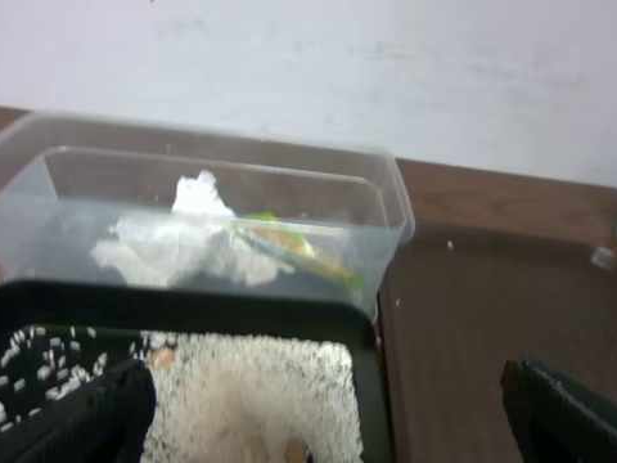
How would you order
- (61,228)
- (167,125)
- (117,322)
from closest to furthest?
(61,228) → (117,322) → (167,125)

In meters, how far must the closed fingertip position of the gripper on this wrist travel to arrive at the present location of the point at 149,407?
0.043

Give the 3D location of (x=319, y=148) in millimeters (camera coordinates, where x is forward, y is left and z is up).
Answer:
(389, -11, 77)

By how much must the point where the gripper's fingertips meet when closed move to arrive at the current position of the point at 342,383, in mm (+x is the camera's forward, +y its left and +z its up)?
(212, -22, -79)

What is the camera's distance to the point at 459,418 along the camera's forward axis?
295 millimetres

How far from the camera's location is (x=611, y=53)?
515 mm

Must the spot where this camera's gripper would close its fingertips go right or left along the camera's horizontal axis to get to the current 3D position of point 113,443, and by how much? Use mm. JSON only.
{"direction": "left", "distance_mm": 42}

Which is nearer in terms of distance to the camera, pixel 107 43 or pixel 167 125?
pixel 167 125

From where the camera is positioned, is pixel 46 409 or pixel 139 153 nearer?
pixel 46 409

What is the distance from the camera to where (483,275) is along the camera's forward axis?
42.4 cm

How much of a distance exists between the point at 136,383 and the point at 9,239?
10.46 inches

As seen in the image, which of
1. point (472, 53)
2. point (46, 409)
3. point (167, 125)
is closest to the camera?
point (46, 409)

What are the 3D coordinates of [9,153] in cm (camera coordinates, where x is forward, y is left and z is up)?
(33.3, 23.3, 6.1)

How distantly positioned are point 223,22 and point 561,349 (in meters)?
0.510

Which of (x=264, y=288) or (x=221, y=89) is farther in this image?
(x=221, y=89)

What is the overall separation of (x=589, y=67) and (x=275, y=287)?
1.678 feet

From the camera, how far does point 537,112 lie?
0.564 m

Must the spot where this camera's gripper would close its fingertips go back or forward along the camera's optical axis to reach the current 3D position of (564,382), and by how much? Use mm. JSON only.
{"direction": "back", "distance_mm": 22}

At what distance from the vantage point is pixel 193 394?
0.942 feet

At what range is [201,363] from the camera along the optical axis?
1.004ft

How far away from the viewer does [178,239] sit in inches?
11.54

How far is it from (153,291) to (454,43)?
45.8 cm

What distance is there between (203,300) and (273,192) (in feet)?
0.475

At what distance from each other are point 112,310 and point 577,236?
1.723 ft

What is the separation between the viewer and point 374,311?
35.4cm

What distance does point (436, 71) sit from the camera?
537 mm

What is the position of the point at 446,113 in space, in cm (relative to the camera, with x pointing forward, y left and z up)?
(57.0, -19.2, 16.3)
